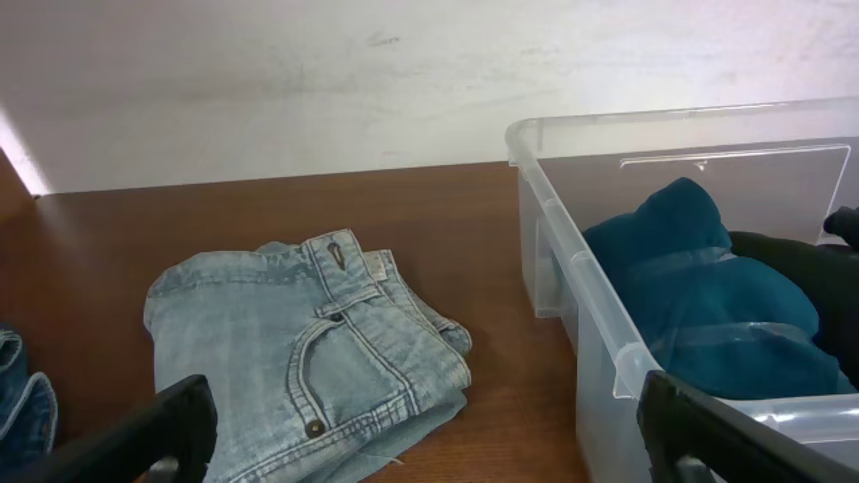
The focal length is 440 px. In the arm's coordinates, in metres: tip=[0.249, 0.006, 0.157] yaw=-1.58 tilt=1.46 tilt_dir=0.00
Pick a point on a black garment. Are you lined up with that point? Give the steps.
Black garment: at (822, 269)
Spot straight below the gripper: below the image
Error right in the image ≈ 0.257 m
Error up in the image ≈ 0.172 m
Image right, in the arm's axes = (cos(yaw), sin(yaw)) = (cos(-1.58), sin(-1.58)) = (-0.009, -1.000)
Image up, in the arm's axes = (-sin(yaw), cos(yaw)) = (1.000, -0.009)
Move = error right * image right + error up * image up = 0.257 * (-0.009, -1.000) + 0.172 * (1.000, -0.009) = (0.170, -0.259) m
Goal = tip + move = (0.249, 0.006) + (0.170, -0.259) = (0.419, -0.253) m
Distance to move = sqrt(0.170^2 + (-0.259)^2) = 0.310 m
Lined up (within 0.02 m)? 0.310 >= 0.02, so no
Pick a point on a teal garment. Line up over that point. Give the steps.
Teal garment: at (722, 314)
Spot straight below the gripper: below the image
Error right in the image ≈ 0.165 m
Error up in the image ≈ 0.128 m
Image right, in the arm's axes = (cos(yaw), sin(yaw)) = (cos(-1.58), sin(-1.58)) = (-0.009, -1.000)
Image up, in the arm's axes = (-sin(yaw), cos(yaw)) = (1.000, -0.009)
Move = error right * image right + error up * image up = 0.165 * (-0.009, -1.000) + 0.128 * (1.000, -0.009) = (0.127, -0.166) m
Goal = tip + move = (0.249, 0.006) + (0.127, -0.166) = (0.376, -0.160) m
Distance to move = sqrt(0.127^2 + (-0.166)^2) = 0.209 m
Lined up already (within 0.02 m)? 0.209 >= 0.02, so no
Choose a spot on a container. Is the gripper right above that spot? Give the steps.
Container: at (765, 154)
Spot straight below the gripper: below the image
Error right in the image ≈ 0.274 m
Error up in the image ≈ 0.279 m
Image right, in the arm's axes = (cos(yaw), sin(yaw)) = (cos(-1.58), sin(-1.58)) = (-0.009, -1.000)
Image up, in the arm's axes = (-sin(yaw), cos(yaw)) = (1.000, -0.009)
Move = error right * image right + error up * image up = 0.274 * (-0.009, -1.000) + 0.279 * (1.000, -0.009) = (0.277, -0.277) m
Goal = tip + move = (0.249, 0.006) + (0.277, -0.277) = (0.526, -0.271) m
Distance to move = sqrt(0.277^2 + (-0.277)^2) = 0.392 m
Lined up (within 0.02 m)? 0.392 >= 0.02, so no
